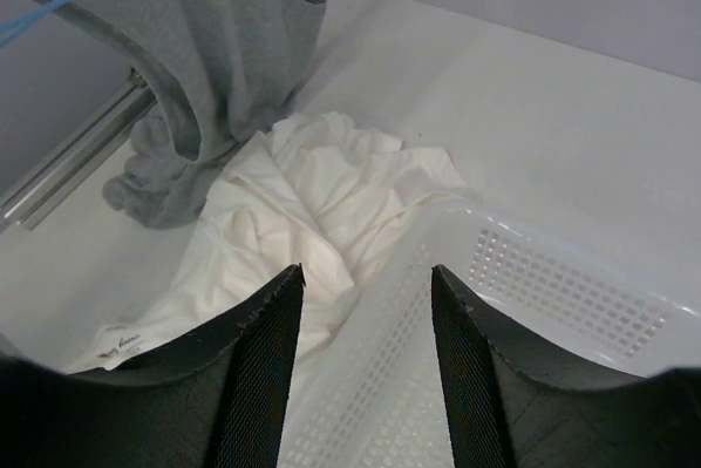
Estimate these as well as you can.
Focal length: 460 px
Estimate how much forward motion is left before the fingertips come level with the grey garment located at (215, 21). The gripper's remaining advance to be level with the grey garment located at (215, 21) is 35.8 centimeters.
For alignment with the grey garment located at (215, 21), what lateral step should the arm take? Compared with the fingertips, the grey garment located at (215, 21) sits off to the side by 15.5 centimeters left.
